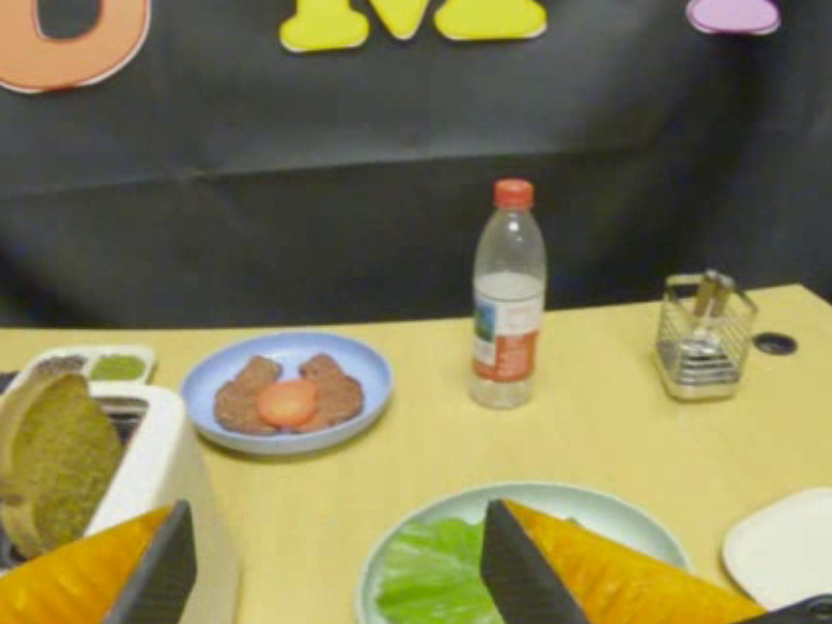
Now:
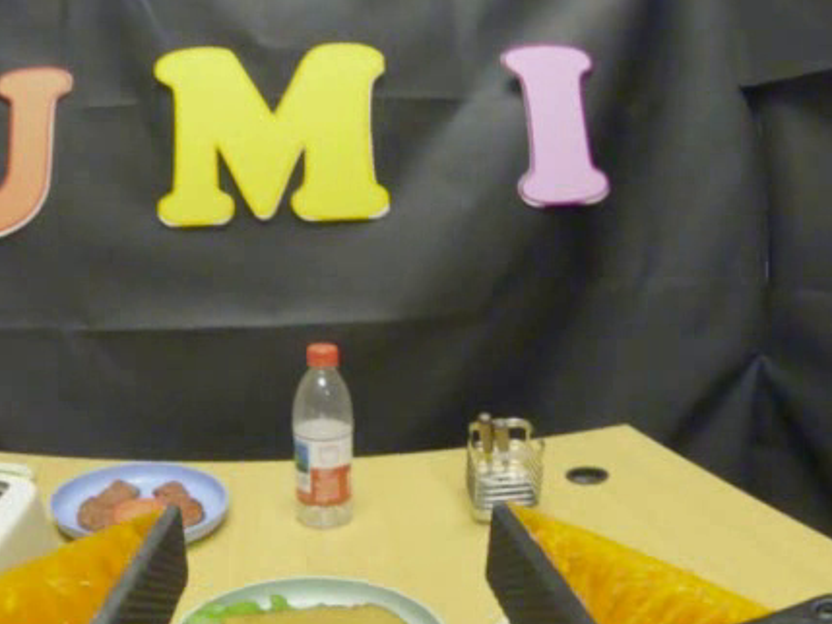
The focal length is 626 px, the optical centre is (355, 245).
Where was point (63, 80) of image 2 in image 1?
out of view
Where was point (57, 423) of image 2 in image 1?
[179, 288]
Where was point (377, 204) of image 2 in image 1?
[532, 22]
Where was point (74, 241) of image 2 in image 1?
[184, 78]
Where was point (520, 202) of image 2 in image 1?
[689, 27]
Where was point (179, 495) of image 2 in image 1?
[330, 372]
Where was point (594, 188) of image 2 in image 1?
[765, 19]
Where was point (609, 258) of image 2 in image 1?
[775, 99]
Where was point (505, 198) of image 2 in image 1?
[672, 22]
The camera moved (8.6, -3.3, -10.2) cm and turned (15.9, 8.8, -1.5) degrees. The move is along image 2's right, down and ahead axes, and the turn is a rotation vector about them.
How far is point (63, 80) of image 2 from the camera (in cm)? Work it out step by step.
Match in image 1: out of view, so can't triangulate
Depth ~ 86.1 cm
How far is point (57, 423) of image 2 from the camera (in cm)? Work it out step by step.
Match in image 1: (179, 288)
Lens distortion: too large to triangulate
Depth ~ 85.1 cm
